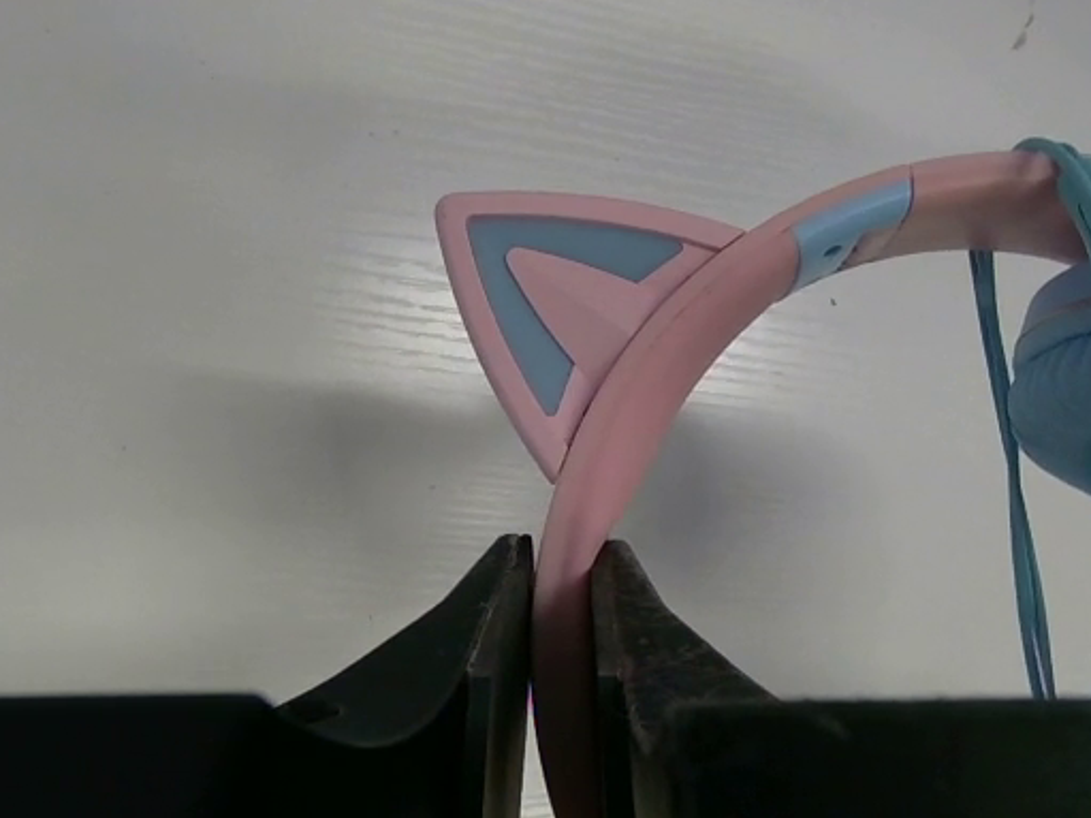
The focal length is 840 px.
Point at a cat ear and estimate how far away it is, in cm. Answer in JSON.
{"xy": [558, 274], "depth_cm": 13.3}
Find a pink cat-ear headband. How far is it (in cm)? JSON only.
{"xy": [601, 302], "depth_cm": 13.3}
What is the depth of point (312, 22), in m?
0.230
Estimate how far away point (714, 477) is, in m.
0.268
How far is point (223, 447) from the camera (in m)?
0.218
